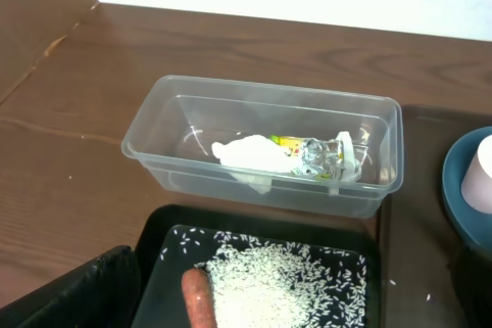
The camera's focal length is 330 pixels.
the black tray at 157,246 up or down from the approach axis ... down
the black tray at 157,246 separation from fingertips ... 35.4 centimetres
